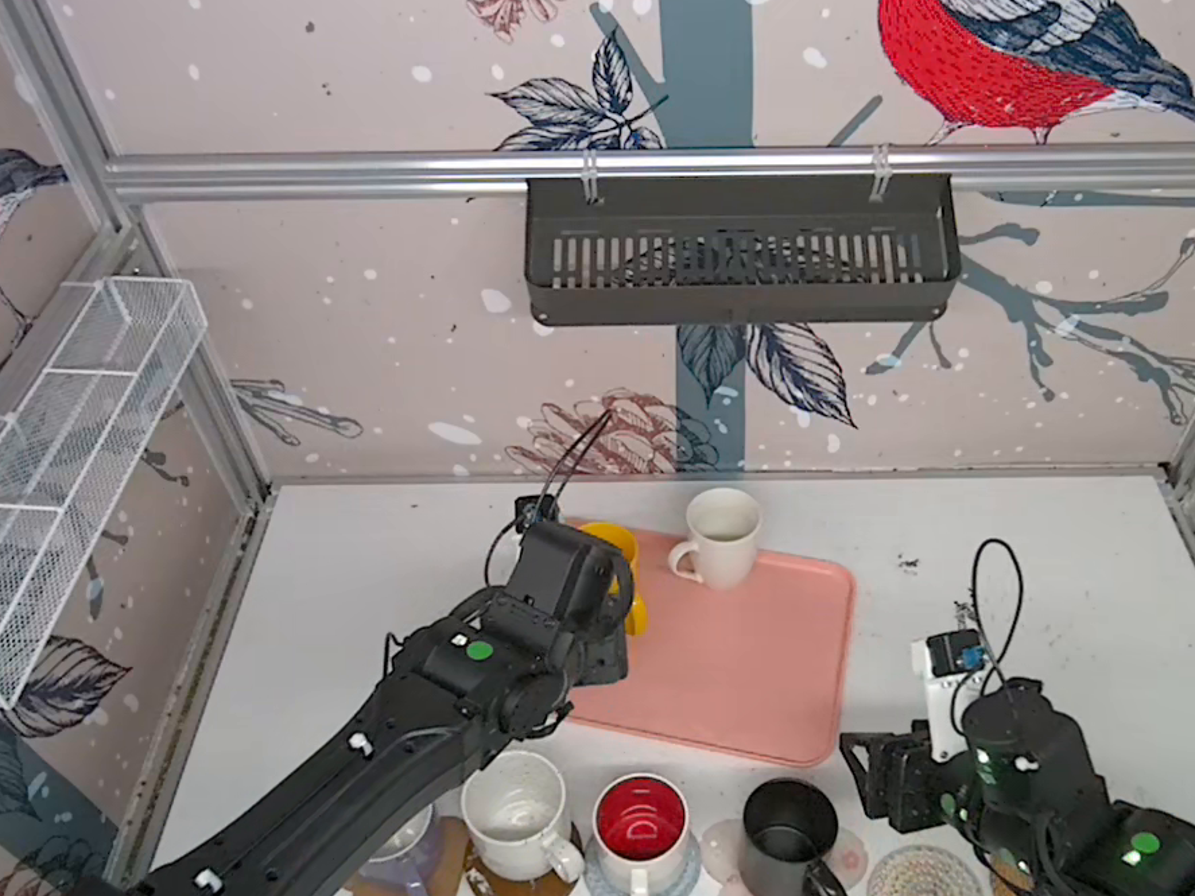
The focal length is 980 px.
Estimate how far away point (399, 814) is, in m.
0.518
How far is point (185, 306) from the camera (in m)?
0.903
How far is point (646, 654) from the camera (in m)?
1.049
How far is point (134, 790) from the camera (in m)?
1.019
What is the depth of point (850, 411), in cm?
121.6
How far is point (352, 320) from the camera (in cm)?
109.8
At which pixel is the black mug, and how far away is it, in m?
(788, 829), 0.914 m
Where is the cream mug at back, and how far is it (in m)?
(721, 551), 1.063 m
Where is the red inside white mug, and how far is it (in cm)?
(641, 825), 91.1 cm
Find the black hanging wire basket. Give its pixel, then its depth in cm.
(646, 252), 108.0 cm
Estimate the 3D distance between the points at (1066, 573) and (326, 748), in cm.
91.1
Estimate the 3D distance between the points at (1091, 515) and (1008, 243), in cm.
35.8
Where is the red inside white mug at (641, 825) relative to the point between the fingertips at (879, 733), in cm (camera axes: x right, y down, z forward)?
-20.0, 10.2, 9.7
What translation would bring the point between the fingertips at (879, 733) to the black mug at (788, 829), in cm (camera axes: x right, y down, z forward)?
-6.3, 10.7, 10.1
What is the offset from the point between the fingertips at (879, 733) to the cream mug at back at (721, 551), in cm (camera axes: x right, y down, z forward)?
-11.8, -15.3, 25.0
